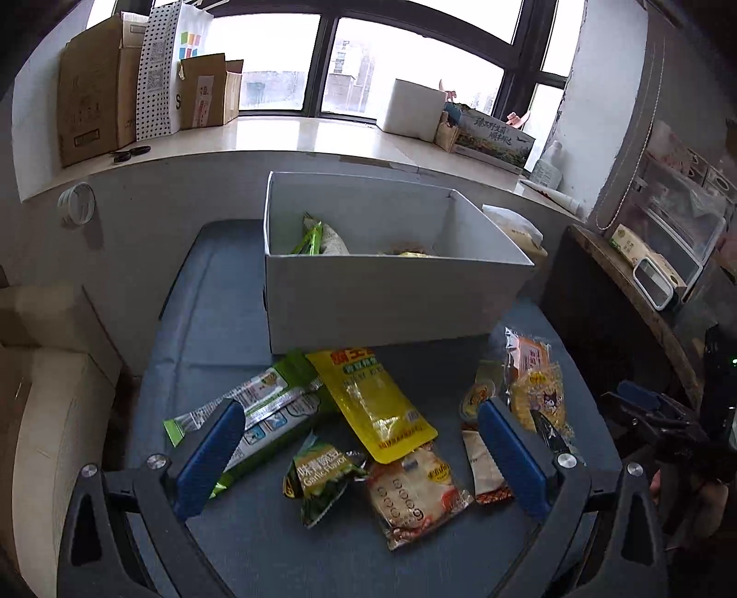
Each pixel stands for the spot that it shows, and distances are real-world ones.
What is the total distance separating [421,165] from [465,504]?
0.517 meters

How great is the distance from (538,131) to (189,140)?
108.7cm

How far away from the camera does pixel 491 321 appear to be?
1.123ft

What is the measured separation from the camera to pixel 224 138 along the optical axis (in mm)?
432

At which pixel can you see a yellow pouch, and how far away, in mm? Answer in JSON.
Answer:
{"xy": [372, 405], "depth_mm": 234}

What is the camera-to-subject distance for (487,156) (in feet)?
2.359

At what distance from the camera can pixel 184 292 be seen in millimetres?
311

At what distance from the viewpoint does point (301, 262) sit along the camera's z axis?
8.04 inches

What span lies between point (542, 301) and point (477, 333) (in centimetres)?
62.7

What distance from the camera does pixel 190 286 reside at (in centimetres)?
32.0

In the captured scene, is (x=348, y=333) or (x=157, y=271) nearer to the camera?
(x=348, y=333)

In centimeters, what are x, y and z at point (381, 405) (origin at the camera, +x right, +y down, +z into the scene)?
(1.5, 7.5, 23.6)

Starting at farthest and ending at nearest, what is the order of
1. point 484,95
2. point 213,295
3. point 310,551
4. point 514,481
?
point 484,95
point 213,295
point 310,551
point 514,481

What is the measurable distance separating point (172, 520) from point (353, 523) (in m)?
0.185

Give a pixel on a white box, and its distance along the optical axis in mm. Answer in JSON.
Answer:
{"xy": [391, 299], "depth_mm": 260}

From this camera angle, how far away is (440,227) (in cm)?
45.4

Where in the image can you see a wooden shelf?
(644,295)

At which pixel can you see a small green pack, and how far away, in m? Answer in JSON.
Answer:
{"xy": [320, 479], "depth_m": 0.172}

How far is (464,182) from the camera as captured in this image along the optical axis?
1.565 feet

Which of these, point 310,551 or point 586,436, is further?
point 586,436

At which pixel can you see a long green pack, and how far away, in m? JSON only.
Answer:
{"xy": [258, 414], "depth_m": 0.215}

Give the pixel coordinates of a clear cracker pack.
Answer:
[414, 497]

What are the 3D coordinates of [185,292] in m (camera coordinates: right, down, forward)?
(-0.229, -0.033, 0.311)
